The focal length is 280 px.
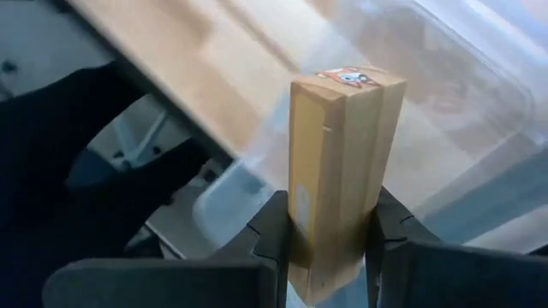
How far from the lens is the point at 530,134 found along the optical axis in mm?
179

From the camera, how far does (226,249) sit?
0.205ft

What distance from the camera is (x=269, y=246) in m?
0.063

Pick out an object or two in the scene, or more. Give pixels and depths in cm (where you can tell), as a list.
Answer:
- clear plastic bin (479, 112)
- smooth rectangular plain-wood block (338, 172): 7.0 cm

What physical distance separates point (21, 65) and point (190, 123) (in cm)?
219.6

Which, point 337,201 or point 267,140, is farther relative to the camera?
point 267,140

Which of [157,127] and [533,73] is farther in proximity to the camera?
[157,127]

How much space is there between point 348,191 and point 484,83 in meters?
0.165

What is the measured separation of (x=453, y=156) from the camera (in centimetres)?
20.2

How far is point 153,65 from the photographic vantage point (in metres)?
0.270

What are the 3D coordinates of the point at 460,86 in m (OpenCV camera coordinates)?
(0.122, -0.046, 0.183)

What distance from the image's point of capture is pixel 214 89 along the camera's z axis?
256mm

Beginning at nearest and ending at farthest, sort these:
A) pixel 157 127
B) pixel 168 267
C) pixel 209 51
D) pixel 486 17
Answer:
1. pixel 168 267
2. pixel 486 17
3. pixel 209 51
4. pixel 157 127

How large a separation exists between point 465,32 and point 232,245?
0.193 meters

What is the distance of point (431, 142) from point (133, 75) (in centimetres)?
28.6

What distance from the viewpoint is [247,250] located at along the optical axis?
61 mm

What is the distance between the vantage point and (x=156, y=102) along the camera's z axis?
0.945 ft

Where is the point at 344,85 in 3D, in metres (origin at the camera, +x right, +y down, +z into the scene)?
(0.016, -0.017, 0.065)
